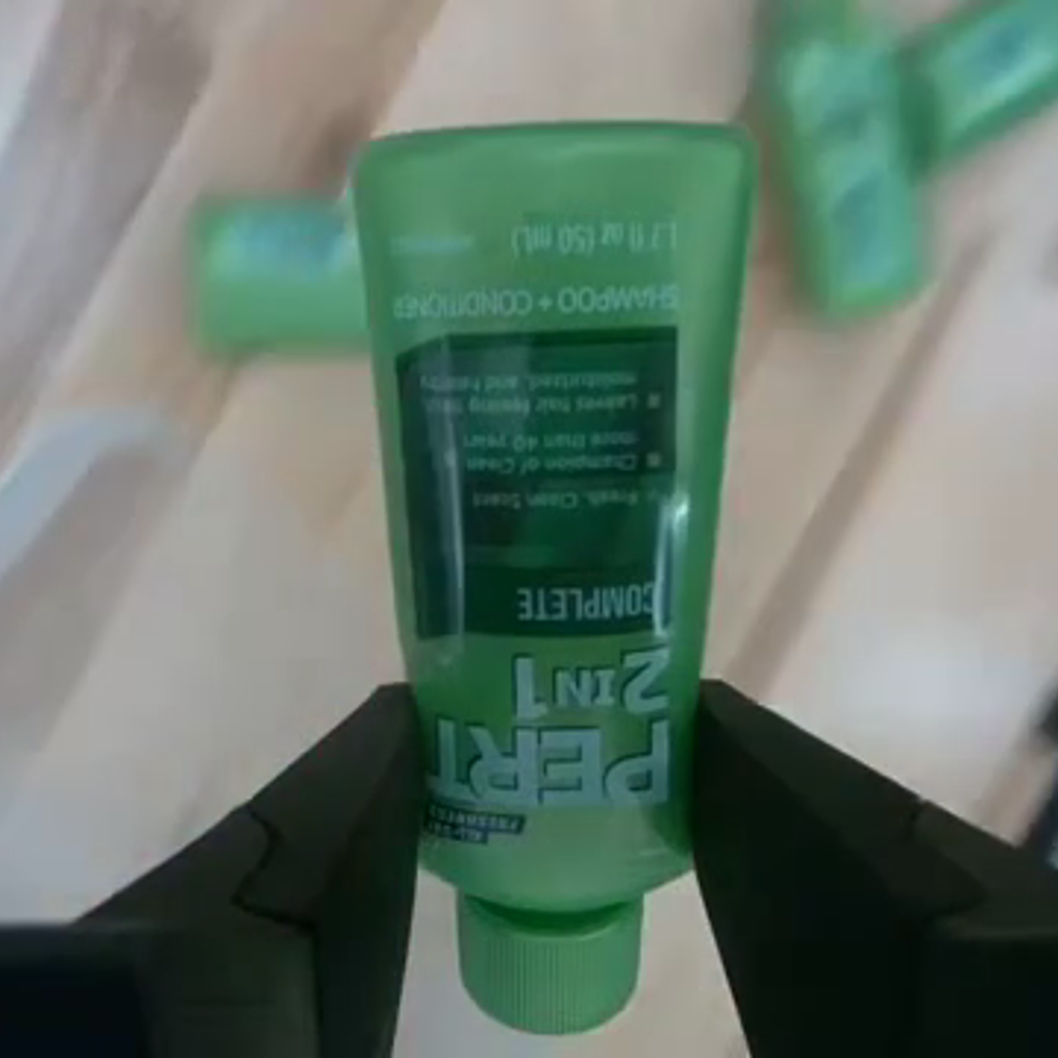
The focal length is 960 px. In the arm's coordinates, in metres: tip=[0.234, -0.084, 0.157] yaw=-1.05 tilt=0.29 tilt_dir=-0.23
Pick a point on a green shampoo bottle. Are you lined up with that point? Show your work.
Green shampoo bottle: at (539, 574)
Spot straight below the gripper: (558, 704)
Error right in the picture ≈ -0.009 m
Error up in the picture ≈ 0.019 m
Picture right, in the arm's axes = (cos(yaw), sin(yaw)) = (cos(-1.05), sin(-1.05)) = (0.498, -0.867)
Picture up, in the arm's axes = (-sin(yaw), cos(yaw)) = (0.867, 0.498)
Move = error right × picture right + error up × picture up = -0.009 × (0.498, -0.867) + 0.019 × (0.867, 0.498) = (0.012, 0.017) m
Goal = tip + move = (0.234, -0.084) + (0.012, 0.017) = (0.246, -0.067) m
Length of the move = √(0.012² + 0.017²) = 0.021 m
Lined up (within 0.02 m)? 0.021 ≥ 0.02, so no
